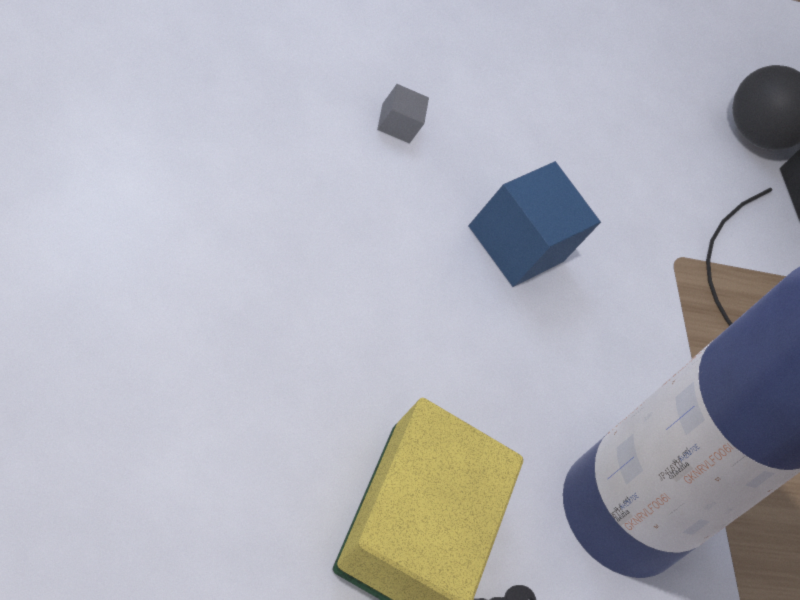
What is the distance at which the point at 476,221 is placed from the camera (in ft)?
3.98

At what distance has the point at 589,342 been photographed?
121.4 cm

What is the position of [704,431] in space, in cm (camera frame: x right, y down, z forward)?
(16.9, 7.3, 101.7)

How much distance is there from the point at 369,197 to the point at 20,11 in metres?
0.25

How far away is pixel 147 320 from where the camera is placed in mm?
1072

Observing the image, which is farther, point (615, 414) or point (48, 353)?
point (615, 414)

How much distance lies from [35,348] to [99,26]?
0.25 m

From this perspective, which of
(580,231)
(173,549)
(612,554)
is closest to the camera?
(173,549)

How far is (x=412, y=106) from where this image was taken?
48.06 inches

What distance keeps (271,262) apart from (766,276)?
39.2cm

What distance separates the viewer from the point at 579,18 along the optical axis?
1.38 metres

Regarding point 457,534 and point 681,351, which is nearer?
point 457,534

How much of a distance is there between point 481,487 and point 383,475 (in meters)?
0.06

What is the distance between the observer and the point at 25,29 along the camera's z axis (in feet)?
3.75

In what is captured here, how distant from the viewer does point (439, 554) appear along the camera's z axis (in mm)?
1028

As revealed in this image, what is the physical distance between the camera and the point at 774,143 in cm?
135.9

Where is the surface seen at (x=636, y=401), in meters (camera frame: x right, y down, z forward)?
(0.156, 0.067, 1.206)
